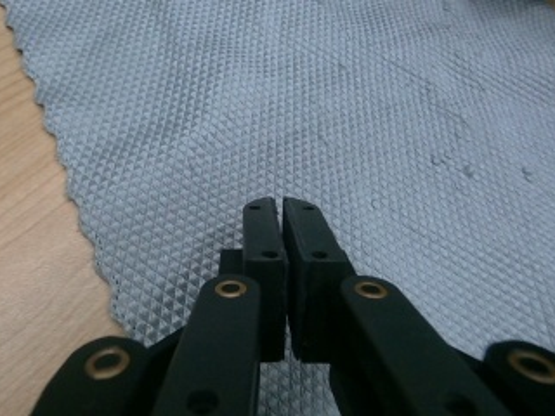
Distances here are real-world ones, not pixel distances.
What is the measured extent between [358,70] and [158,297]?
0.12 m

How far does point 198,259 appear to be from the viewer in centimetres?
9.7

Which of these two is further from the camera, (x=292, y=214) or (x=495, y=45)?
(x=495, y=45)

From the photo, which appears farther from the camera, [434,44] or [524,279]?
[434,44]

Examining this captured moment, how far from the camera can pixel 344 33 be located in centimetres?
16.4

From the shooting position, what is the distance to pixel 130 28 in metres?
0.13

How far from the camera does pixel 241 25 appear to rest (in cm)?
15.4

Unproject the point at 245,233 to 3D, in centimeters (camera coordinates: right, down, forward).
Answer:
(-0.7, 0.5, 8.2)

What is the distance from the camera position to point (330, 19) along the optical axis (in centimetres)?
17.1

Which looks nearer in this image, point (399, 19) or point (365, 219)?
point (365, 219)

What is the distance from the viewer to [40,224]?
0.11m

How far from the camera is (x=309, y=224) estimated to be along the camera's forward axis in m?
0.09

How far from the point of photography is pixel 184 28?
0.14 m

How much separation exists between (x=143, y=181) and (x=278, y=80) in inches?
2.65

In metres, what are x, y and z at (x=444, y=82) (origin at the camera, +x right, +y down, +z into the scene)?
(0.068, -0.052, 0.161)

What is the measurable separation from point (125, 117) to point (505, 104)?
151 mm

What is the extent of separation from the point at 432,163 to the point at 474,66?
0.07 m

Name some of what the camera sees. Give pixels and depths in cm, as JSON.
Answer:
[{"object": "cloth", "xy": [325, 104], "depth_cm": 13.9}]
